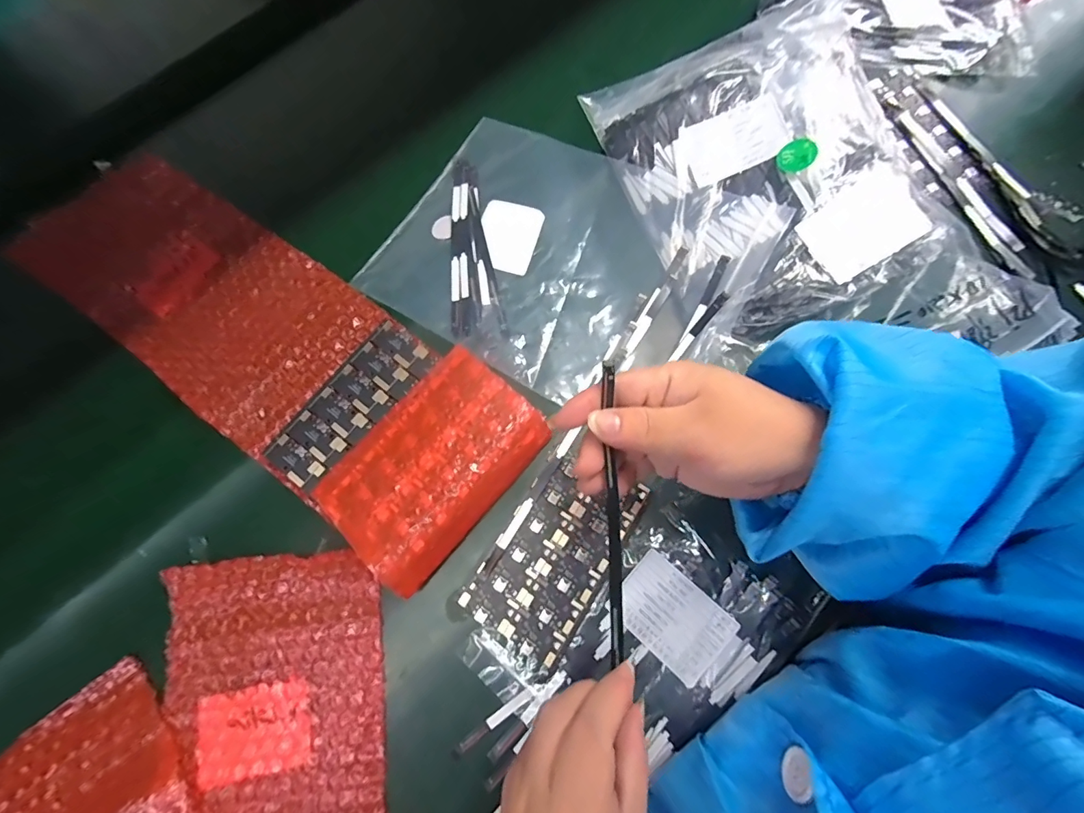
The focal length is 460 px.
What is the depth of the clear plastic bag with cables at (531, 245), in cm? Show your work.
Edge pixels: (430, 186), (631, 321)
Actual size ~ 19.5 cm
Apparent size = sqrt((631 - 430)**2 + (321 - 186)**2) = 242 px
Distance from the camera = focal length * actual size / apparent size = 460 * 19.5 / 242 = 37.1 cm
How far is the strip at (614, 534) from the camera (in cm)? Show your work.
Edge pixels: (608, 361), (617, 666)
Actual size ~ 15.0 cm
Apparent size = sqrt((617 - 608)**2 + (666 - 361)**2) = 305 px
Distance from the camera = focal length * actual size / apparent size = 460 * 15.0 / 305 = 22.6 cm
